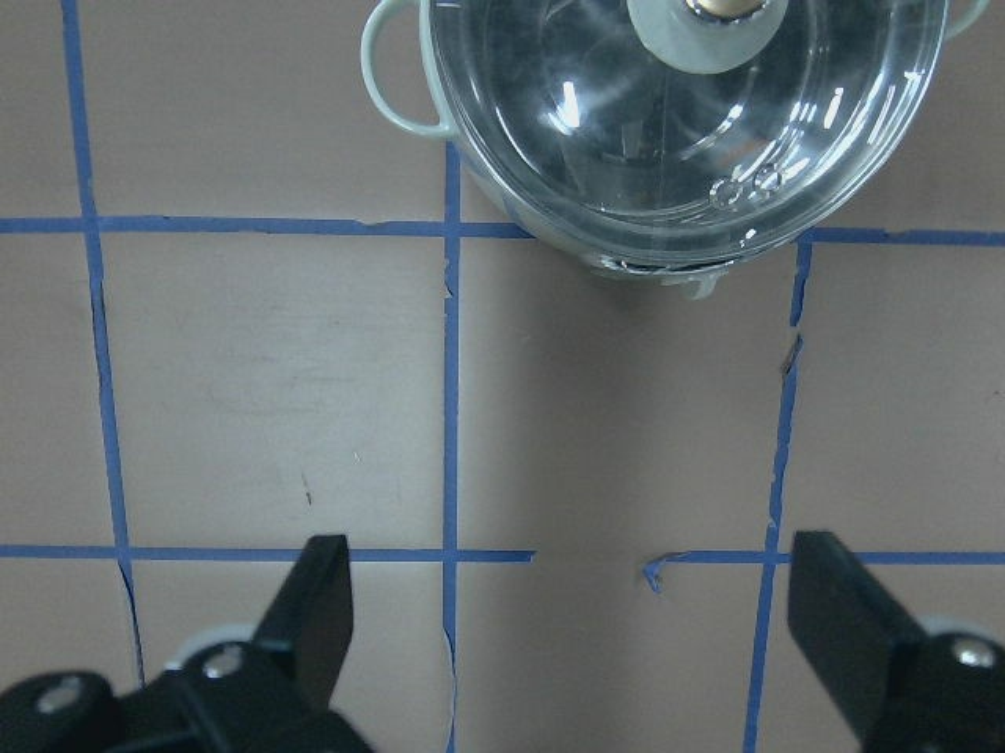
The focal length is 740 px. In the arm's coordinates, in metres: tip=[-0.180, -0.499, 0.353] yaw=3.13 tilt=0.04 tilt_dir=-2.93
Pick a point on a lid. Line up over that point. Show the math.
Lid: pixel (661, 163)
Where the gripper would land: (521, 331)
Gap right in the image ≈ 0.084 m
Gap up in the image ≈ 0.106 m
Image right, in the arm's axes = (cos(yaw), sin(yaw)) = (cos(3.13), sin(3.13)) = (-1.000, 0.012)
Image up, in the arm's axes = (-sin(yaw), cos(yaw)) = (-0.012, -1.000)
Move = gap right × image right + gap up × image up = 0.084 × (-1.000, 0.012) + 0.106 × (-0.012, -1.000) = (-0.085, -0.105) m
New position = tip + move = (-0.180, -0.499) + (-0.085, -0.105) = (-0.265, -0.604) m
Length of the move = √((-0.085)² + (-0.105)²) = 0.135 m
Lined up before moving (within 0.02 m)? 0.135 ≥ 0.02, so no
